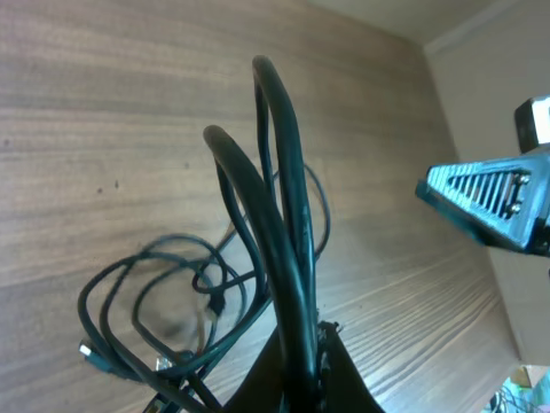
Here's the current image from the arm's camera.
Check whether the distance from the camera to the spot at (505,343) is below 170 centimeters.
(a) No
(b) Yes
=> (b) Yes
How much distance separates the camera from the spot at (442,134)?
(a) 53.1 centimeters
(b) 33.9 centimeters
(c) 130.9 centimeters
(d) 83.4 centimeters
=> (d) 83.4 centimeters
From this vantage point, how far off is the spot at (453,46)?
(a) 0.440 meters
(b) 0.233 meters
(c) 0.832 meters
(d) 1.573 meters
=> (c) 0.832 meters
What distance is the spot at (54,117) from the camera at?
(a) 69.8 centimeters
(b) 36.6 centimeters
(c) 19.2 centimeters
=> (b) 36.6 centimeters
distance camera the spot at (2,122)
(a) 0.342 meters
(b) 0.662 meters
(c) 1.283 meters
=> (a) 0.342 meters
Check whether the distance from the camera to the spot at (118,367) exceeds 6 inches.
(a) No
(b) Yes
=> (b) Yes
